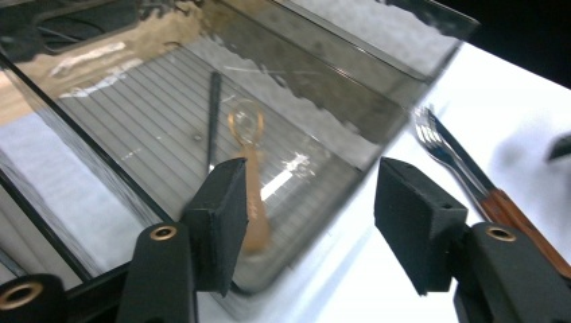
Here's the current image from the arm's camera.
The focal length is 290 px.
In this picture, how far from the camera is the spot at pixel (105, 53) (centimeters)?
27 centimeters
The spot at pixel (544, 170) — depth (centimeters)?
29 centimeters
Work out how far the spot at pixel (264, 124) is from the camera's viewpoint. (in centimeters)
27 centimeters
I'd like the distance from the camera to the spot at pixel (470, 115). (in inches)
13 inches
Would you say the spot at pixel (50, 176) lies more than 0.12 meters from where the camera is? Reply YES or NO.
YES
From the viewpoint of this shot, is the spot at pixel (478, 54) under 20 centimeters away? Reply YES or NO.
NO
